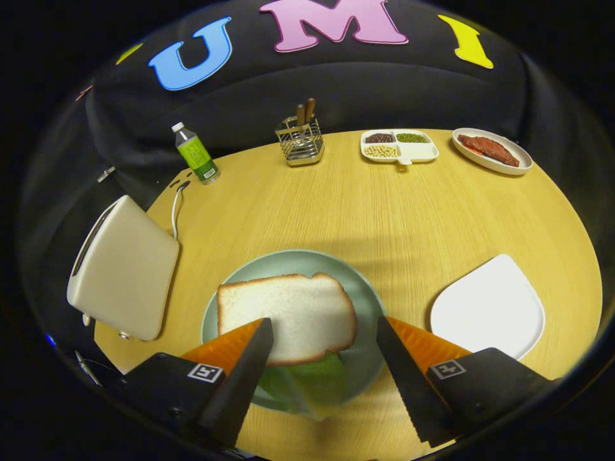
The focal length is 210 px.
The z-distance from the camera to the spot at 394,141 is 39.1 cm.
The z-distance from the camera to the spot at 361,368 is 13.8 cm.
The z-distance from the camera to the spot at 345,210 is 30.2 cm.
